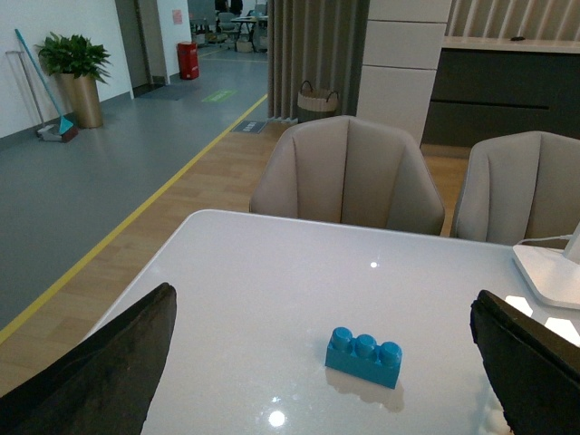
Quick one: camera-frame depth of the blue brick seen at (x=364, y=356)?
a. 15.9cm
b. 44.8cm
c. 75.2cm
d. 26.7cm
b
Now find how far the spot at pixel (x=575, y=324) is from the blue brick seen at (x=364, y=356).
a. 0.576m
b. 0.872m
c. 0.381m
c
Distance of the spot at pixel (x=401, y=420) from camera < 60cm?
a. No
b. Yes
b
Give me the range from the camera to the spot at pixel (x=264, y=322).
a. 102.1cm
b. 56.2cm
b
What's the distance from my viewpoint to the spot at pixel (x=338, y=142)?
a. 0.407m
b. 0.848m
b
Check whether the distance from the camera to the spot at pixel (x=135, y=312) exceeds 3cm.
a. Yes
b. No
a
